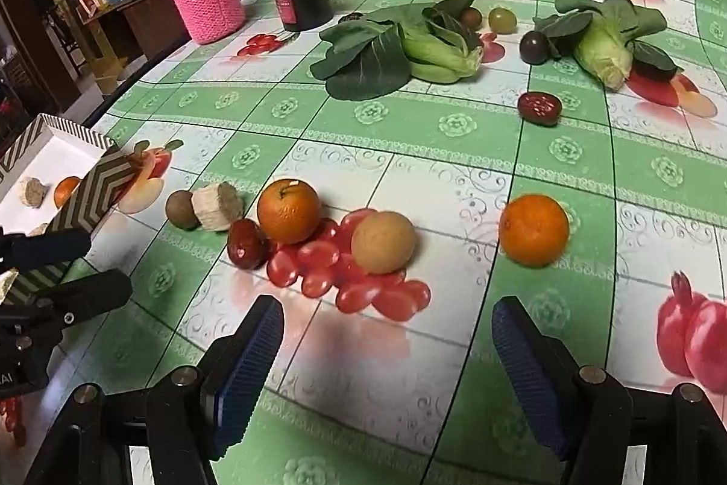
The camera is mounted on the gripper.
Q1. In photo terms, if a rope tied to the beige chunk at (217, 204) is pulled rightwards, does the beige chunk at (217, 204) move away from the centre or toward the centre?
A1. Toward the centre

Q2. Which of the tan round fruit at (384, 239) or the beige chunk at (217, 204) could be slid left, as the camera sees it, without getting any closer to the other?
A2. The beige chunk

